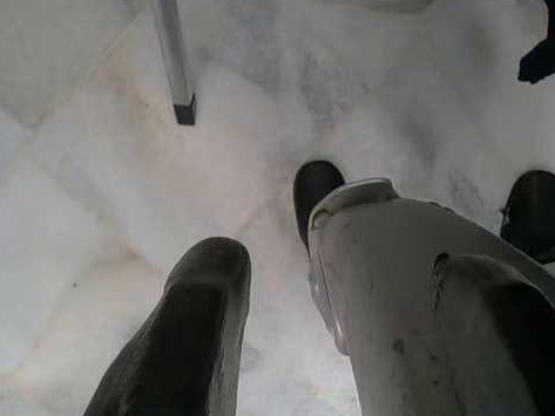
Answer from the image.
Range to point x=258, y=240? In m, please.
The depth is 0.619 m.

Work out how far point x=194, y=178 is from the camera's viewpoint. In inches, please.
Roughly 24.0 in.

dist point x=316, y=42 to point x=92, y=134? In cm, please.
They're about 30.3 cm apart.

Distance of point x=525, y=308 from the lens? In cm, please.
Its depth is about 7.3 cm.

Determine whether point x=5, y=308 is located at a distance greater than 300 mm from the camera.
yes

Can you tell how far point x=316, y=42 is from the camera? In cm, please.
Its depth is about 59.2 cm.

